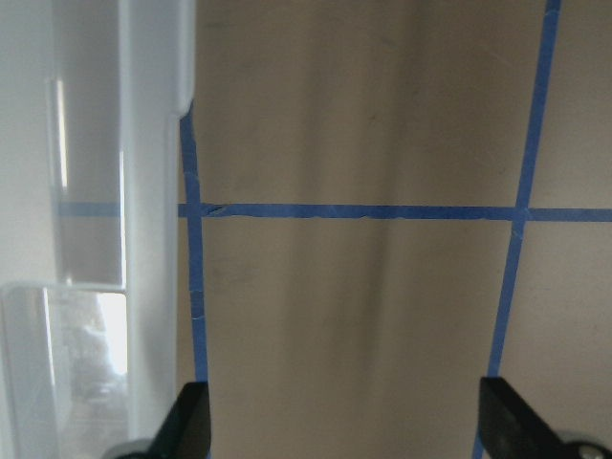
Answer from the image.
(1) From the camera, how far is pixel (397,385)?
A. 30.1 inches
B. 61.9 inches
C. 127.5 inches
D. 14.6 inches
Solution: D
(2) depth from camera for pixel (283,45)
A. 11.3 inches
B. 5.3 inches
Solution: A
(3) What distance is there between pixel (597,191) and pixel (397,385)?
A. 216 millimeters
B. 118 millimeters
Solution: A
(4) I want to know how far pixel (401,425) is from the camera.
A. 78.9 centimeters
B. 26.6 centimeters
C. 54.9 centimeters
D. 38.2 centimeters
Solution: D
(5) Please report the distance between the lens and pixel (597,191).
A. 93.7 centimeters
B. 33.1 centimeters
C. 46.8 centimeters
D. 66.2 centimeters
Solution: B
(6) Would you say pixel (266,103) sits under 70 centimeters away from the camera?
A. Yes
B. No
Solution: A
